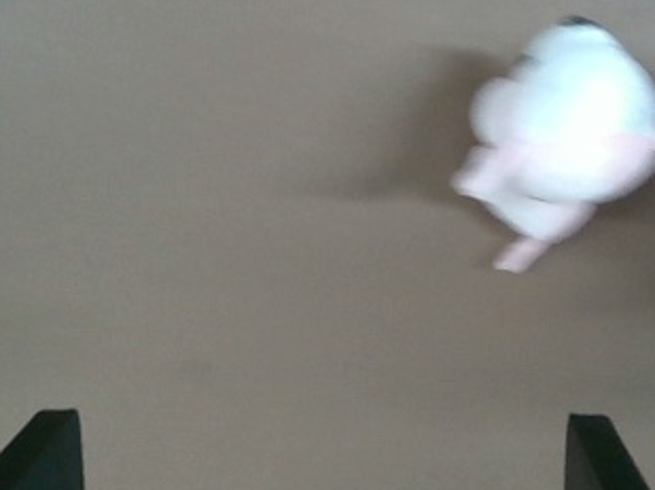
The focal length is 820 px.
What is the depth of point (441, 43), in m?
0.632
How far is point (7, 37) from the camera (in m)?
0.594
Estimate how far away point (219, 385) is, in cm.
62.5
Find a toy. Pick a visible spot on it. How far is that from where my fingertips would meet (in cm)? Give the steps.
Where the fingertips would meet: at (323, 462), depth: about 16.4 cm
Toy: at (577, 126), depth: about 47.5 cm
Ahead = object depth - fingertip depth = 47.5 - 16.4 = 31.1 cm
Right of the fingertips: about 12.7 cm
Down from the fingertips: about -7.7 cm
Distance = sqrt(ahead^2 + right^2 + down^2) = sqrt(31.1^2 + 12.7^2 + (-7.7)^2) = 34.5 cm
